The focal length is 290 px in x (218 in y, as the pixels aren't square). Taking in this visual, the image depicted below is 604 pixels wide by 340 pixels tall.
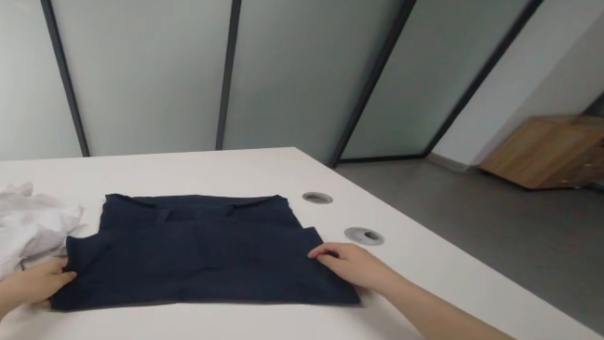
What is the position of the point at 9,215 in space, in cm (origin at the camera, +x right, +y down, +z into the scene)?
(-48.0, 9.1, 34.7)

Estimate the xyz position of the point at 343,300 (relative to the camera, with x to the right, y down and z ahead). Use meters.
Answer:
(0.060, 0.245, 0.450)

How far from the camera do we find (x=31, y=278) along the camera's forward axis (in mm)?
241

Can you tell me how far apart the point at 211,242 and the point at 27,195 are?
40.5 cm

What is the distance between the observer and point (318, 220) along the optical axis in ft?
2.242

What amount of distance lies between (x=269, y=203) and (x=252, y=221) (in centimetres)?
9.9

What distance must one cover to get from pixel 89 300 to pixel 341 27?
214.5cm

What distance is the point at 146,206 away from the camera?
1.883 feet

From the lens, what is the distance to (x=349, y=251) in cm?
48.9

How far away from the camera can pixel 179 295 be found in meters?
0.366

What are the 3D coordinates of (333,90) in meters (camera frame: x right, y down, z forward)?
(0.152, -0.658, 2.264)

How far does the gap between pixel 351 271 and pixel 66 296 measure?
16.52 inches

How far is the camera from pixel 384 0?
80.11 inches

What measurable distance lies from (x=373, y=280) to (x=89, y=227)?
0.497m

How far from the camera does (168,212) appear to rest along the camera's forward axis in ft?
1.861

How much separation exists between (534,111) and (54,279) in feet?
10.603

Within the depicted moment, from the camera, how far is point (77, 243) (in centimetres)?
39.9

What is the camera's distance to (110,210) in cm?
53.2
